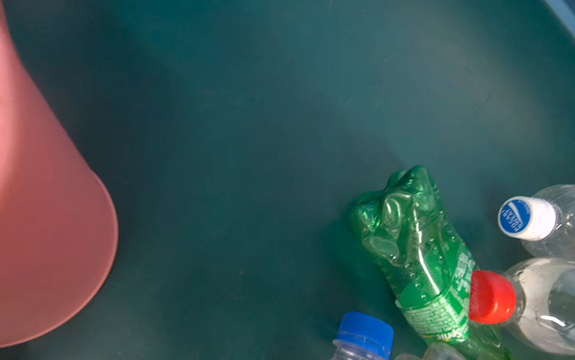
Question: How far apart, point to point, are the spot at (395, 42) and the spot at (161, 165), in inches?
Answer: 8.4 in

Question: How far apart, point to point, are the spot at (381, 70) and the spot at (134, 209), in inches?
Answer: 8.2 in

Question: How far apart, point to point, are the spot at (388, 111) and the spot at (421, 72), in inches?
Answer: 2.2 in

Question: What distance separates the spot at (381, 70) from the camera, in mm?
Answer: 263 mm

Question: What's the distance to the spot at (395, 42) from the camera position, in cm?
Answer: 27.7 cm

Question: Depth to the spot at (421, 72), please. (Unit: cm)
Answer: 27.7 cm

